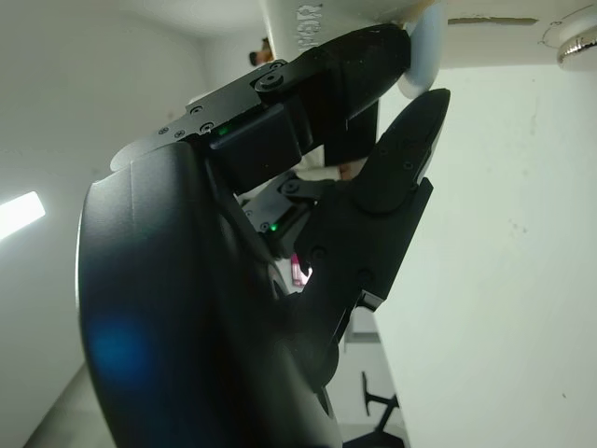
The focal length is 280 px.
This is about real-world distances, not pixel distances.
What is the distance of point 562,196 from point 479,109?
11.3 cm

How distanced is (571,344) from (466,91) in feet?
0.755

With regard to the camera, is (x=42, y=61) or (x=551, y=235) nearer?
(x=551, y=235)

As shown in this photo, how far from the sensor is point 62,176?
2293mm

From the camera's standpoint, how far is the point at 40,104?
210.3 cm

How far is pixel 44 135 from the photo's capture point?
7.030ft

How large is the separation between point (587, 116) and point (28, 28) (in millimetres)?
3075

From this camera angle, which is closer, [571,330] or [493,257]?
[571,330]

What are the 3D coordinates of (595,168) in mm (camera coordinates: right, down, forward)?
(183, -29, 161)

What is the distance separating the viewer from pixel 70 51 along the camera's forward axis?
2.268 m

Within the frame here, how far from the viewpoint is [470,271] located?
11.44 inches

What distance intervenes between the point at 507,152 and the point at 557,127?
4.6 centimetres

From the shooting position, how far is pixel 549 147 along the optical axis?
18.9cm

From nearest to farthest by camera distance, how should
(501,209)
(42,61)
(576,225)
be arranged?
(576,225) → (501,209) → (42,61)

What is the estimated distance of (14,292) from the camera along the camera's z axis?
203.2cm

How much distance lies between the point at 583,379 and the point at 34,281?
3005 millimetres

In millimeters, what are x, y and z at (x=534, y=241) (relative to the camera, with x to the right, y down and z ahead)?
(183, 18, 207)

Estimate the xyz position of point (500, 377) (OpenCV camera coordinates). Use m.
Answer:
(0.193, 0.148, 0.252)

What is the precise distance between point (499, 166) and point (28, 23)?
10.017ft

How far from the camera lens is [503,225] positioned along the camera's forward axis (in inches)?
9.40

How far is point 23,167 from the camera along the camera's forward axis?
2031mm

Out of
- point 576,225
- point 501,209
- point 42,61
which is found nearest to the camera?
point 576,225

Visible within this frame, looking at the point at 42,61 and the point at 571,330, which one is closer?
the point at 571,330
